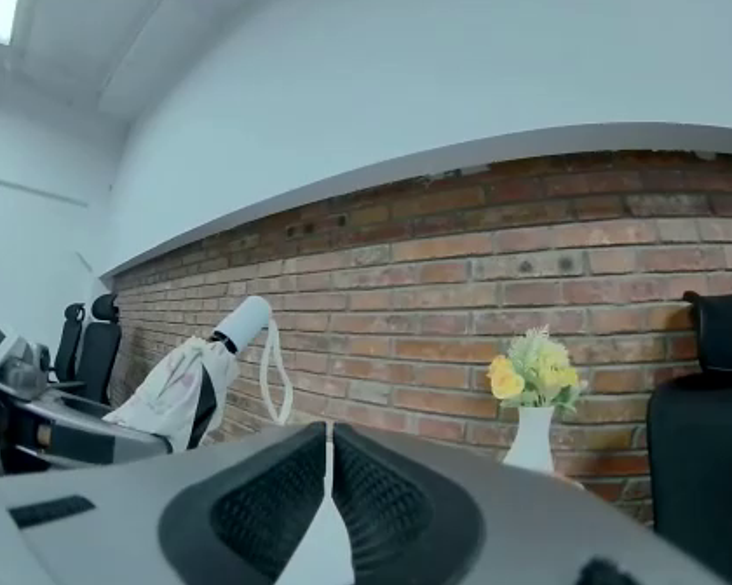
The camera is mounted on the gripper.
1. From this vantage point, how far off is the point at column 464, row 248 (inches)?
Somewhere near 23.4 in.
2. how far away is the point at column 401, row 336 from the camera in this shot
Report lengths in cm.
63.2 cm, roughly.
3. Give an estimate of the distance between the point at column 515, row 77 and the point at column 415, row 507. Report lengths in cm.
roughly 69.9 cm
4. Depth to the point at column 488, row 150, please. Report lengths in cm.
About 49.7 cm.
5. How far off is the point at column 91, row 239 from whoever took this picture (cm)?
Somewhere near 171.4 cm.
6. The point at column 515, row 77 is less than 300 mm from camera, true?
No
